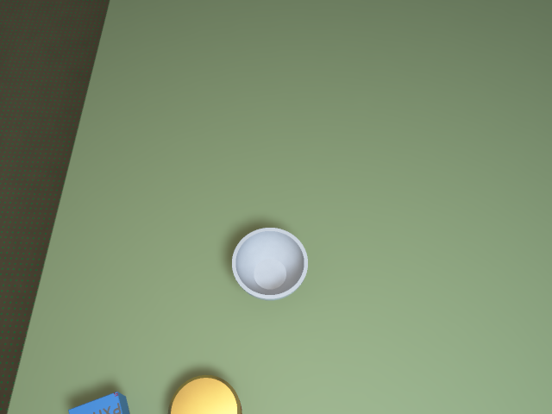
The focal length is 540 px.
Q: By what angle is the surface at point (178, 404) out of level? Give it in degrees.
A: About 1°.
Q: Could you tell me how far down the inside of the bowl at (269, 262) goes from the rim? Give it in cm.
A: About 4.3 centimeters.
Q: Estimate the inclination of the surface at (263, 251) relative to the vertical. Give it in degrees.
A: About 39°.
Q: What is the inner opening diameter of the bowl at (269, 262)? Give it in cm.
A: About 8.8 centimeters.
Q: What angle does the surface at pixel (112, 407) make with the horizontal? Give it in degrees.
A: About 0°.
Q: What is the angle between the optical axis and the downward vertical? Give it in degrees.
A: About 27°.
